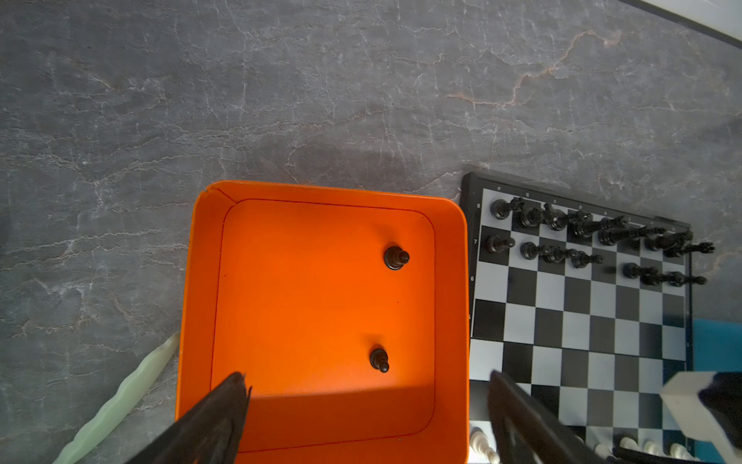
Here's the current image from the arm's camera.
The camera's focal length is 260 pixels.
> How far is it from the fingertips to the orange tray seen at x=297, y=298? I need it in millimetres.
135
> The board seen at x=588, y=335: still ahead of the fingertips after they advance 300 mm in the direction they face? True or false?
False.
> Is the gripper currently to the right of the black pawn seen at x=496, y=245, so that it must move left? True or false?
False.
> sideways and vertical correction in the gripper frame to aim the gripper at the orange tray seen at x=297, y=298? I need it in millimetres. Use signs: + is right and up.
(-57, -52)
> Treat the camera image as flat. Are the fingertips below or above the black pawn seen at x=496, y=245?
Below.
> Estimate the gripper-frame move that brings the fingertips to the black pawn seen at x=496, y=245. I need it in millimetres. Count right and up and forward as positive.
(117, -24, 143)
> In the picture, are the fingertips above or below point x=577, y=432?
Above.
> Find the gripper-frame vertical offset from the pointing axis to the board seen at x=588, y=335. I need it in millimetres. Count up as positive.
-107
